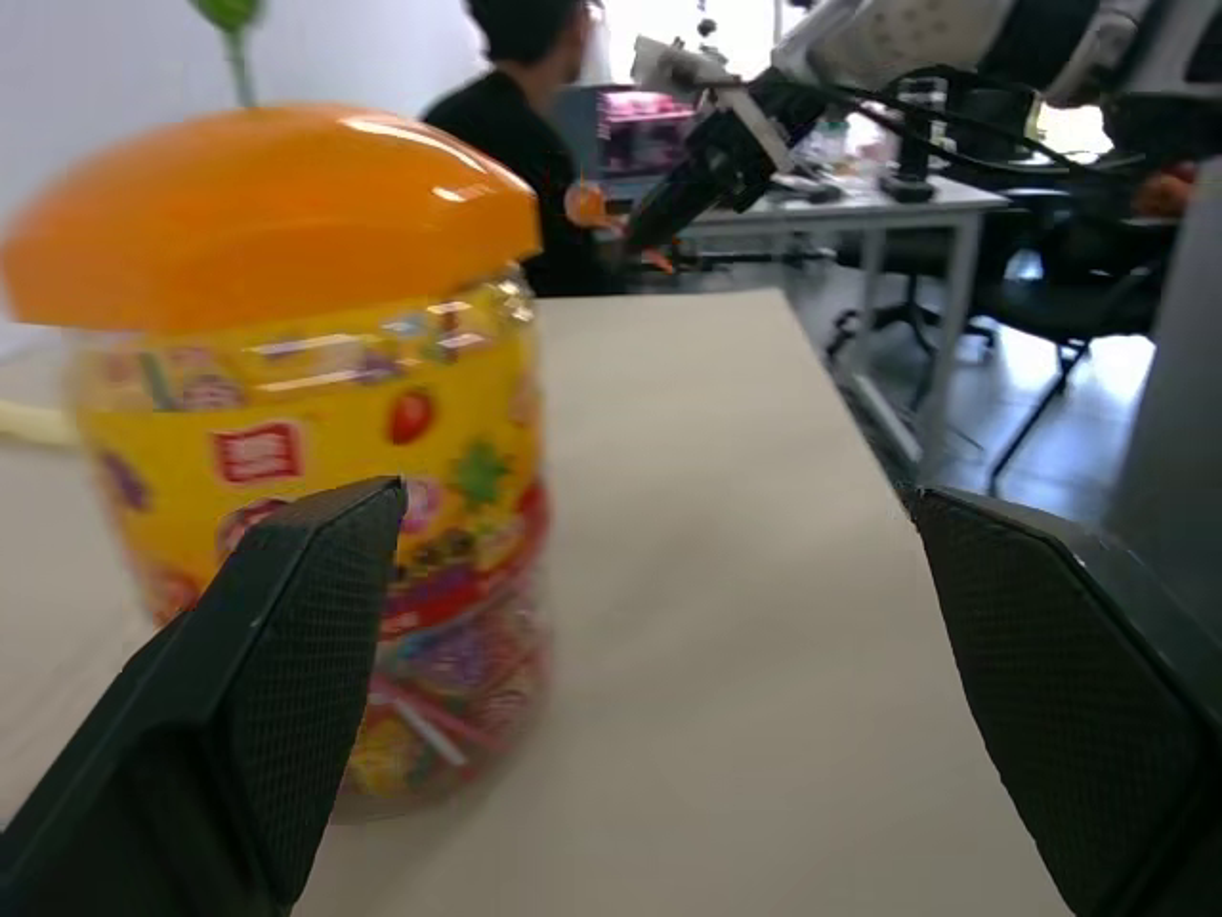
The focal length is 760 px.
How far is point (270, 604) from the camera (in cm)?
6.5
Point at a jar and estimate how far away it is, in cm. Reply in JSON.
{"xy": [287, 478], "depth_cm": 15.8}
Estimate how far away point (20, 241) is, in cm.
14.7
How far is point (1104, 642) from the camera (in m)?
0.064
